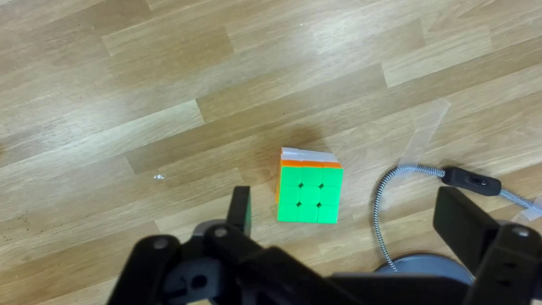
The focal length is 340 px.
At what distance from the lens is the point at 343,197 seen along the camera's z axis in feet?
1.184

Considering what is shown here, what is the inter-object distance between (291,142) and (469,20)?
0.199 metres

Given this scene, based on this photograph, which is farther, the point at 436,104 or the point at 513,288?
the point at 436,104

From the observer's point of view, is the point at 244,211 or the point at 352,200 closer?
the point at 244,211

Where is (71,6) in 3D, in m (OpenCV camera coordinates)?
(-0.174, -0.127, 0.305)

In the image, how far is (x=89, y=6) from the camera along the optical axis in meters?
0.305

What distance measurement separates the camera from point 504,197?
362mm

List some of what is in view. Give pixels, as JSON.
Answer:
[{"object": "cable", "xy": [376, 211]}]

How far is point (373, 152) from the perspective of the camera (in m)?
0.346

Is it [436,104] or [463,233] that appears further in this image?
[436,104]

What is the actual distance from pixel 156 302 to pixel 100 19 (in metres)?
0.297

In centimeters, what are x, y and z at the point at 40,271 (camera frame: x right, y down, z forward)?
(-25.2, 13.0, 37.8)

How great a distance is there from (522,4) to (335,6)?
0.172 meters

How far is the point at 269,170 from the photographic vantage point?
35.1cm

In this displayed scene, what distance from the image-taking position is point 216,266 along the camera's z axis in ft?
0.368

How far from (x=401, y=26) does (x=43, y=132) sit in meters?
0.353

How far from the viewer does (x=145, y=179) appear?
35.1 centimetres

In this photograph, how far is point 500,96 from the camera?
0.331 metres
